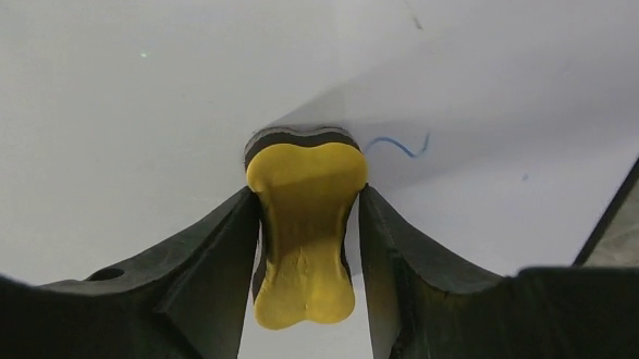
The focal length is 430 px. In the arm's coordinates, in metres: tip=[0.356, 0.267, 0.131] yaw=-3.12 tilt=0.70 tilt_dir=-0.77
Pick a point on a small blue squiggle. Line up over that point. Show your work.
Small blue squiggle: pixel (398, 145)
Where the gripper would land: (306, 195)
Offset right in the picture ≈ 0.022 m
Offset up in the picture ≈ 0.014 m
Picture right, in the arm's axes = (cos(yaw), sin(yaw)) = (cos(-3.12), sin(-3.12)) = (-1.000, -0.022)
Picture up, in the arm's axes = (-sin(yaw), cos(yaw)) = (0.022, -1.000)
Move = offset right · picture right + offset up · picture up = 0.022 · (-1.000, -0.022) + 0.014 · (0.022, -1.000) = (-0.022, -0.014) m
New position = tip + move = (0.356, 0.267) + (-0.022, -0.014) = (0.334, 0.253) m
Length of the move = √((-0.022)² + (-0.014)²) = 0.026 m
Already lined up (within 0.02 m)? 0.026 ≥ 0.02, so no
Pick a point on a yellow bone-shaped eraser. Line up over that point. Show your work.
Yellow bone-shaped eraser: pixel (305, 233)
Where the gripper would land: (306, 195)
Offset right in the picture ≈ 0.007 m
Offset up in the picture ≈ -0.005 m
Picture right, in the arm's axes = (cos(yaw), sin(yaw)) = (cos(-3.12), sin(-3.12)) = (-1.000, -0.022)
Picture up, in the arm's axes = (-sin(yaw), cos(yaw)) = (0.022, -1.000)
Move = offset right · picture right + offset up · picture up = 0.007 · (-1.000, -0.022) + (-0.005) · (0.022, -1.000) = (-0.007, 0.005) m
New position = tip + move = (0.356, 0.267) + (-0.007, 0.005) = (0.349, 0.272) m
Length of the move = √((-0.007)² + 0.005²) = 0.009 m
Already lined up (within 0.02 m)? 0.009 < 0.02, so yes
